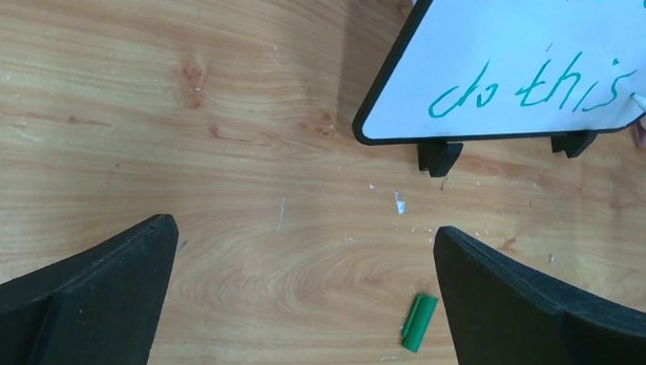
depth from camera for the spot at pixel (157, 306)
13.2 centimetres
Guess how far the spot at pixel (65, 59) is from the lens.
23.0 centimetres
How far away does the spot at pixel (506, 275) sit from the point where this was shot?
9.8 centimetres
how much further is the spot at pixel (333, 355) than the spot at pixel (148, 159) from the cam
5.0 centimetres
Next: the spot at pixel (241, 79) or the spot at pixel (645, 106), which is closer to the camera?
The spot at pixel (241, 79)
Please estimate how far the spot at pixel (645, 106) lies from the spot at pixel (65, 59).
40.9 centimetres
